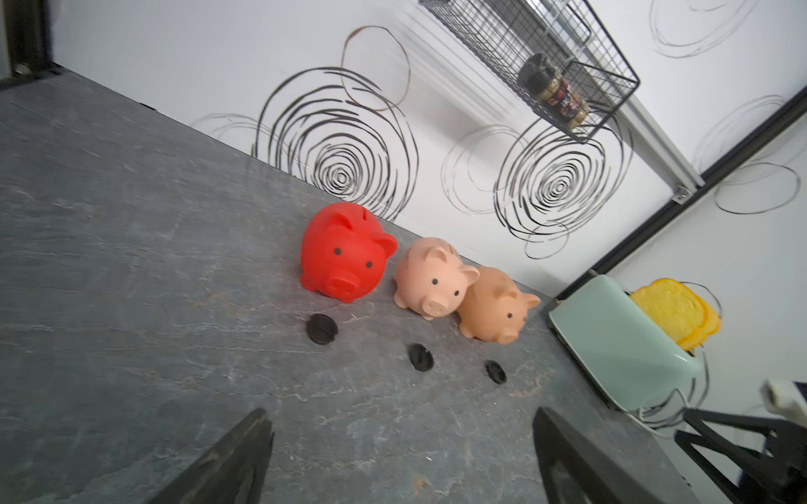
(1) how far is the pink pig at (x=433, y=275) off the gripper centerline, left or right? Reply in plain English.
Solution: The sideways correction needed to align the end effector with the pink pig at (x=433, y=275) is 4.3 centimeters right.
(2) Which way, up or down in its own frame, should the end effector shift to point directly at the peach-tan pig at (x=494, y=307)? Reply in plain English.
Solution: For pointing at the peach-tan pig at (x=494, y=307), the required vertical shift in gripper coordinates is down.
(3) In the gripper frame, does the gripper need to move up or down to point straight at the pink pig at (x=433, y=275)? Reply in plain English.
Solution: For pointing at the pink pig at (x=433, y=275), the required vertical shift in the gripper frame is down.
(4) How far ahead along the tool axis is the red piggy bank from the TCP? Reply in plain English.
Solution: Moving straight along its axis, the tool tip reaches the level of the red piggy bank after 20.8 centimeters.
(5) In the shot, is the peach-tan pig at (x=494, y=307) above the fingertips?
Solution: Yes.
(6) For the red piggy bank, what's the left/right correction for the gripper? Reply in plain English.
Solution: Measured left/right from the fingertips, the red piggy bank sits 5.5 centimeters left.
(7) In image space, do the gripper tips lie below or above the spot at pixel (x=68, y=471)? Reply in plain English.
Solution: The gripper tips appear above the spot at pixel (x=68, y=471) in the 2D image.
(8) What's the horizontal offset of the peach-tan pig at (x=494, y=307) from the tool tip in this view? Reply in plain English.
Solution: Measured left/right from the fingertips, the peach-tan pig at (x=494, y=307) sits 13.9 centimeters right.
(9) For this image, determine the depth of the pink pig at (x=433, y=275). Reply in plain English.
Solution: The scene depth at the pink pig at (x=433, y=275) is 37.2 centimeters.
